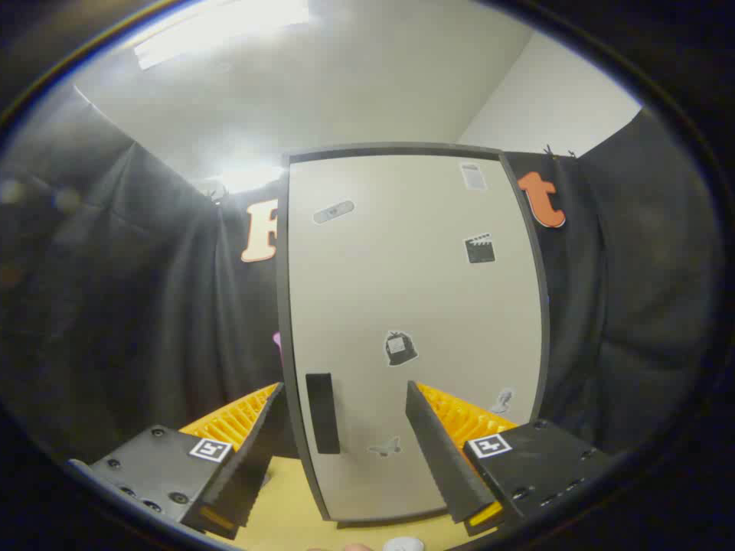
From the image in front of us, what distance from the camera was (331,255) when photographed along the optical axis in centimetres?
29.7

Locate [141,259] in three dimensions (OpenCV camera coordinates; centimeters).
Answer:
(-68.0, -6.8, 52.7)

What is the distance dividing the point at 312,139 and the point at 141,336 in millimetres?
2011

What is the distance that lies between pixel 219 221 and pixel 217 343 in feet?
2.028

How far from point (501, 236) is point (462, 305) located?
0.123 metres

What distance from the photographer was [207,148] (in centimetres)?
157.7

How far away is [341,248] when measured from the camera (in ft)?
0.982

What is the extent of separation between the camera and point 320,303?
0.941 ft

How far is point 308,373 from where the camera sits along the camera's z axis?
10.56 inches

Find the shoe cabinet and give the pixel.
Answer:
(414, 306)

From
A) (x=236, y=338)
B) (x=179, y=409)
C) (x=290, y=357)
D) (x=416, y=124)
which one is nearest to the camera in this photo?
(x=290, y=357)

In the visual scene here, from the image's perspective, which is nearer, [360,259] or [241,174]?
[360,259]

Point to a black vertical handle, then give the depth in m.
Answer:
(322, 413), 0.252 m

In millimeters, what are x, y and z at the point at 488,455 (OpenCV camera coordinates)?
(42, 68, 55)

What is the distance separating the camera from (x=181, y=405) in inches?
20.96

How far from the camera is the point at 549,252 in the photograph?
73.1 cm

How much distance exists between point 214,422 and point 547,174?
1.185 meters

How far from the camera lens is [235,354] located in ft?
2.671
